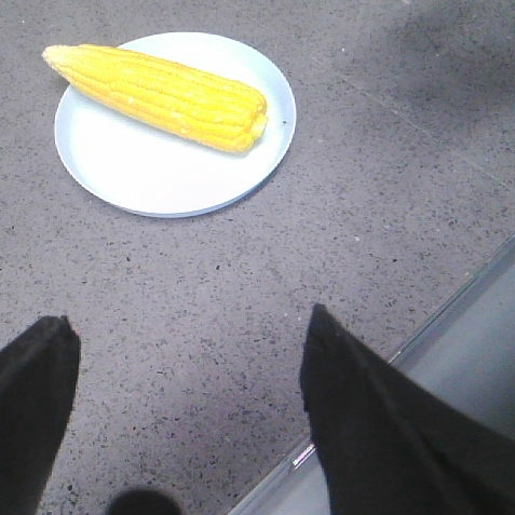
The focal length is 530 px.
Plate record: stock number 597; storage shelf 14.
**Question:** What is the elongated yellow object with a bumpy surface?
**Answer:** It is an ear of corn.

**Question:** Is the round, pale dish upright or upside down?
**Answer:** It is upright.

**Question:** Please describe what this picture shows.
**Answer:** An ear of corn rests on a pale round plate on a speckled grey surface, with dark, blurred gripper parts visible at the lower edge.

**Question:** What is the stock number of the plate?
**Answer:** The stock number of the plate is 597.

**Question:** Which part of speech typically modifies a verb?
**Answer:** An adverb typically modifies a verb.

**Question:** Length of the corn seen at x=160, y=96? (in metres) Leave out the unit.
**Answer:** 0.185

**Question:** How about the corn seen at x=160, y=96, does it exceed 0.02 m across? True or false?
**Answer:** True

